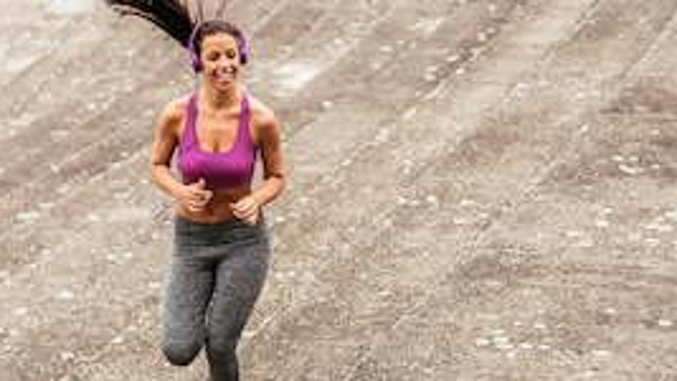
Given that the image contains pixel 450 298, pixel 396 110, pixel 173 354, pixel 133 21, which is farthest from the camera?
pixel 133 21

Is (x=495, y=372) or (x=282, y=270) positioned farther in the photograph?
(x=282, y=270)

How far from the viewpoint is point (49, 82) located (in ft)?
53.8

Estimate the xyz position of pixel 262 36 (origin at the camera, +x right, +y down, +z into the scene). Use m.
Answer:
(-0.62, -1.24, 16.12)

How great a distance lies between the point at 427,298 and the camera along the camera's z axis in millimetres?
8847

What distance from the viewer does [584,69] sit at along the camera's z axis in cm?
1270

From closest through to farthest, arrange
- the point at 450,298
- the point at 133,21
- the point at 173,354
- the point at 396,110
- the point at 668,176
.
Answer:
1. the point at 173,354
2. the point at 450,298
3. the point at 668,176
4. the point at 396,110
5. the point at 133,21

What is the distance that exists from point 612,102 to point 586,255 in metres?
2.45

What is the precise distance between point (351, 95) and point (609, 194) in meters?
3.85

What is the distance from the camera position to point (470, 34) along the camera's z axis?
593 inches

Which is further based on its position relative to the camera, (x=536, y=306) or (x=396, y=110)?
(x=396, y=110)

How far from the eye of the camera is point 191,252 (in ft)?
24.4

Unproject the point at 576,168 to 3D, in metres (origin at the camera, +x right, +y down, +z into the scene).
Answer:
(1.25, -0.11, 10.55)

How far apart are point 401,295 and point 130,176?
11.5 feet

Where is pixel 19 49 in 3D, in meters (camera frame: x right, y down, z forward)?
(-2.95, -1.30, 18.30)

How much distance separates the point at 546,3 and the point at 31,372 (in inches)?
285

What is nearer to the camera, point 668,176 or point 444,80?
point 668,176

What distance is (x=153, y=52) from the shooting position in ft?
55.5

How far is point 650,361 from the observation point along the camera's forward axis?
8.11 metres

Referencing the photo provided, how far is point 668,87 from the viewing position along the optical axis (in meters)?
11.9

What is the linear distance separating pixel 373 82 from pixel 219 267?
6.69 m

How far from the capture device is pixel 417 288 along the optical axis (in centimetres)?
924

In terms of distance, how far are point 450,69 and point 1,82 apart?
4.73 metres
